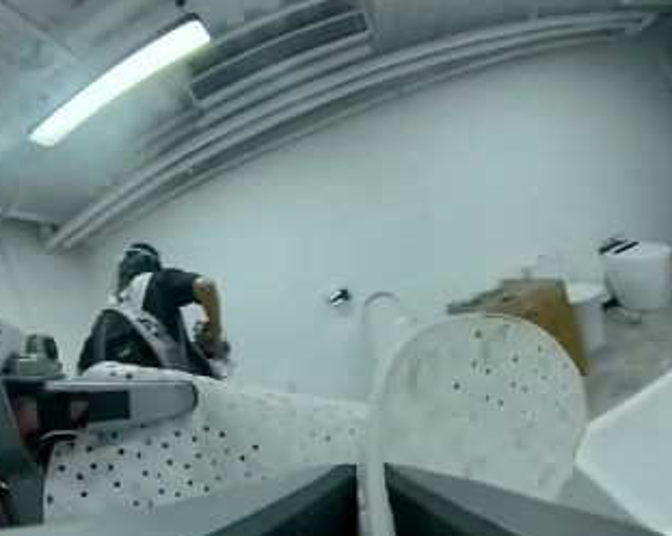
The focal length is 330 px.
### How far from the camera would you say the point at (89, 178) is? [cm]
roughly 263.0 cm

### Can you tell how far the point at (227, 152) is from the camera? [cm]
roughly 281.2 cm

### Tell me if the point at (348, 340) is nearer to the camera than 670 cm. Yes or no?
yes

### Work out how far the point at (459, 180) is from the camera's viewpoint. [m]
roughly 2.697 m

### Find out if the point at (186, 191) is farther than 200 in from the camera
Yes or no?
no

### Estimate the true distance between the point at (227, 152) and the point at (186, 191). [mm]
roughly 533 mm

